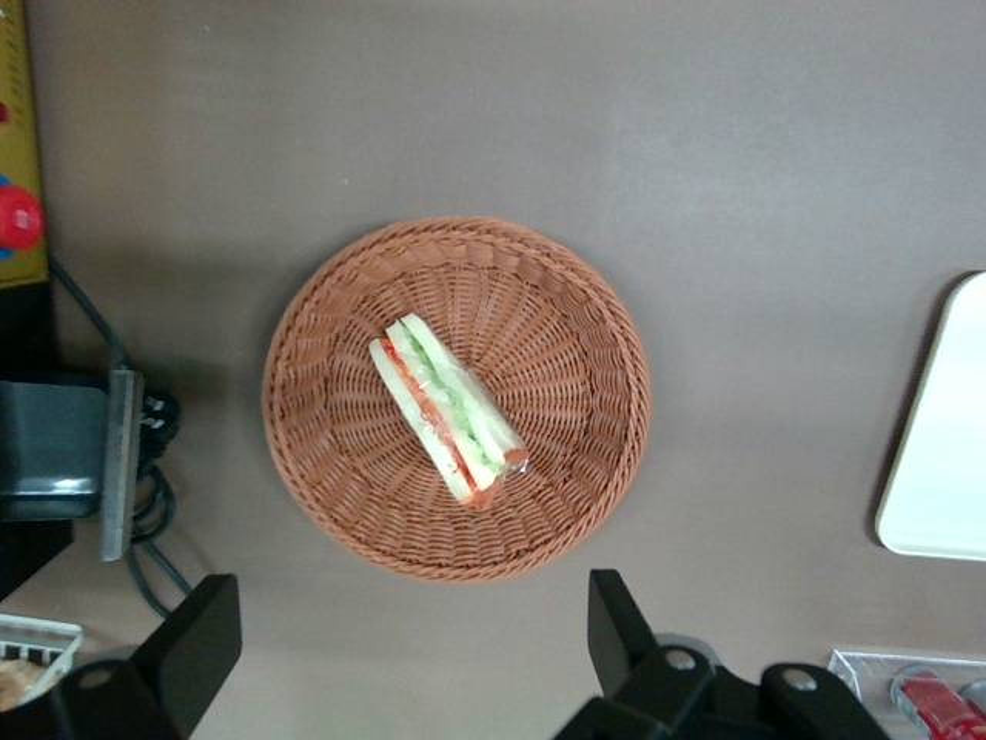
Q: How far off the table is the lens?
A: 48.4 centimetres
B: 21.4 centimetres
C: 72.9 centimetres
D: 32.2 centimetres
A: A
